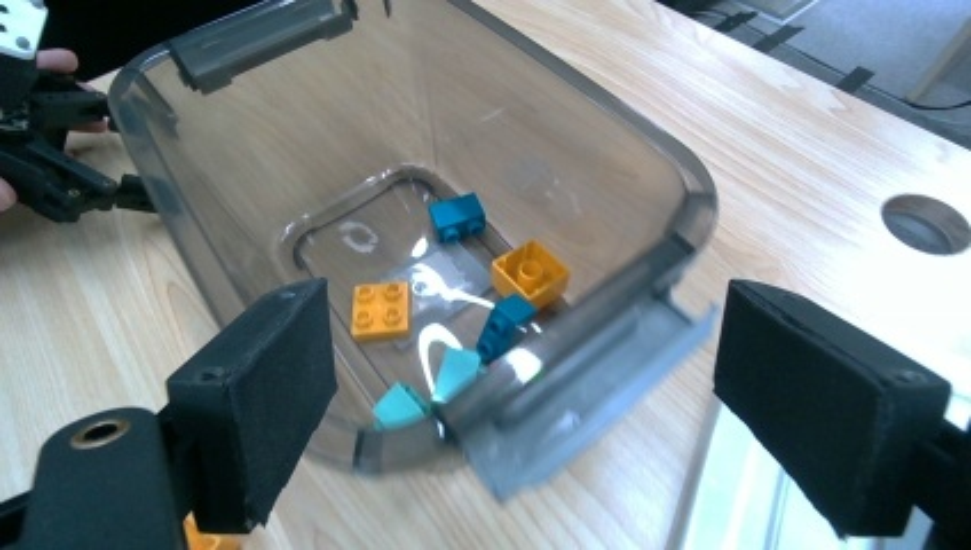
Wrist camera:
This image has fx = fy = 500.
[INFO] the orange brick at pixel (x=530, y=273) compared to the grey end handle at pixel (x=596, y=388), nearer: grey end handle
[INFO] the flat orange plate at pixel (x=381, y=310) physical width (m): 0.033
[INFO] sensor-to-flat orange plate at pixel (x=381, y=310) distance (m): 0.281
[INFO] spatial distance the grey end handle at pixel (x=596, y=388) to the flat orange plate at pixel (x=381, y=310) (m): 0.161
